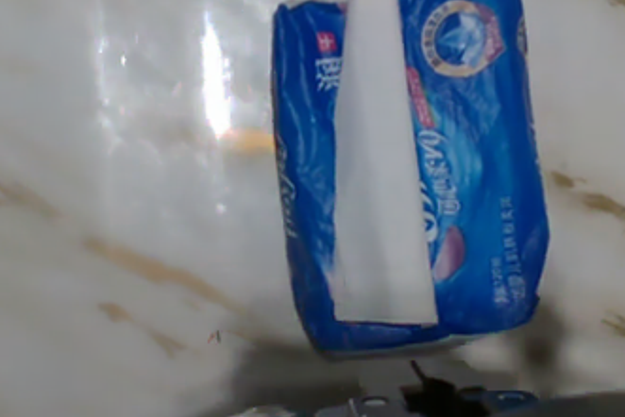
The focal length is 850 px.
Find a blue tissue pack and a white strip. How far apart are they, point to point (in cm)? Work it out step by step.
Blue tissue pack: at (465, 74), depth ≈ 33.6 cm
White strip: at (380, 282), depth ≈ 32.9 cm
Offset across the image ≈ 8.8 cm
Depth offset = 33.6 - 32.9 = 0.7 cm
Total distance = sqrt(offset across the image^2 + depth offset^2) = sqrt(8.8^2 + 0.7^2) = 8.8 cm
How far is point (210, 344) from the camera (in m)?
0.38
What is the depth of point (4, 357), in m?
0.37
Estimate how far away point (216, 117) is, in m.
0.38
